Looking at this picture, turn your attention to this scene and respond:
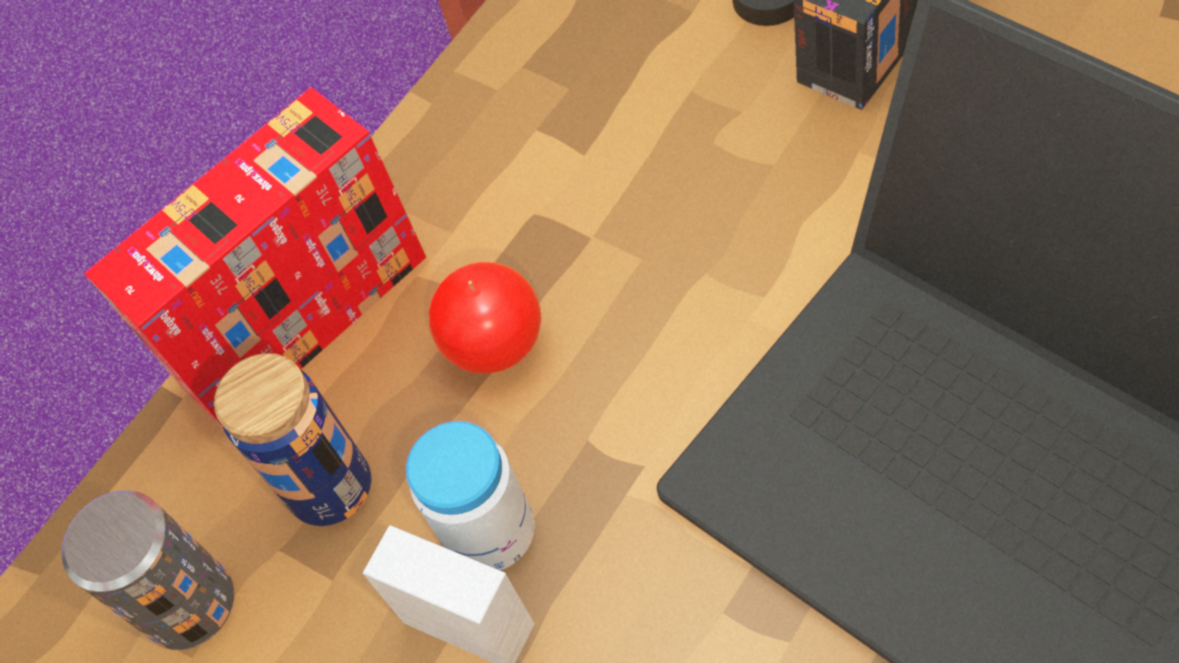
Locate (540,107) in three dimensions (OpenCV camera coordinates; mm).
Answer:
(-40, -183, 1118)

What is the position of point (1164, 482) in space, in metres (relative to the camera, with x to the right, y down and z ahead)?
(0.362, 0.095, 0.864)

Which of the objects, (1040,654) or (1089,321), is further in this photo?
(1089,321)

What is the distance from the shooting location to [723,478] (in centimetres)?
91.3

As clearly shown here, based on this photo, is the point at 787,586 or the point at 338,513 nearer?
the point at 787,586

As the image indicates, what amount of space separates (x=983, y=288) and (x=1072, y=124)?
144 millimetres

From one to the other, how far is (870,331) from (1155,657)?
0.905 ft

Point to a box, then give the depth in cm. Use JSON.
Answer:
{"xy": [449, 597], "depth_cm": 81.2}

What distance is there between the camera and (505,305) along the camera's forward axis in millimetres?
944

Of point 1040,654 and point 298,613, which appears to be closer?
point 1040,654

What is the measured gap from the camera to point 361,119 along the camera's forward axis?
2391 mm

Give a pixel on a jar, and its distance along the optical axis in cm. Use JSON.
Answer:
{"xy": [293, 438], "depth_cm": 84.8}

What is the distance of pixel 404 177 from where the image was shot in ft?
3.618

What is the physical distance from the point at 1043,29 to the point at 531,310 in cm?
47.2

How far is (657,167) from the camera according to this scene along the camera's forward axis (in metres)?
1.069

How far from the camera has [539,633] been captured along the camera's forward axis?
0.891 meters

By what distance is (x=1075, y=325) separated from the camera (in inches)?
35.04

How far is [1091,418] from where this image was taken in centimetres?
89.5

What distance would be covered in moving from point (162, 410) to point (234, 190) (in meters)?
0.203
